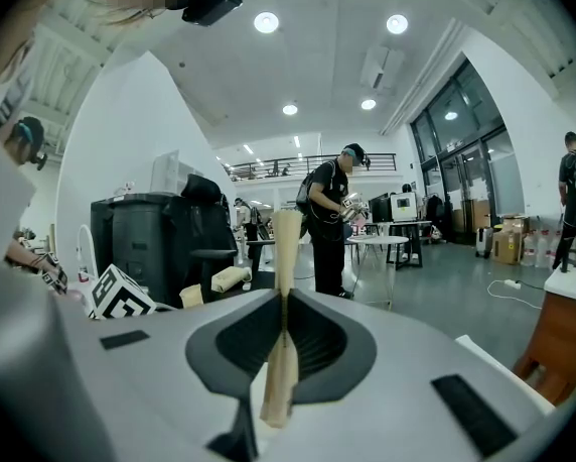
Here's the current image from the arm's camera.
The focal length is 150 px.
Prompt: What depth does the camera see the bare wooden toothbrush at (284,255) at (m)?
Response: 0.112

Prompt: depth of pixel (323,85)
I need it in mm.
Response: 3505

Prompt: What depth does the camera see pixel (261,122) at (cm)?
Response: 495.3

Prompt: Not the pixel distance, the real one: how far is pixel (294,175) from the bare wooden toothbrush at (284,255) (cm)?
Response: 560.8

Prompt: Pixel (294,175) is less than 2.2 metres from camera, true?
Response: No

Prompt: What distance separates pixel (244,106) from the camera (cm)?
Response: 420.3

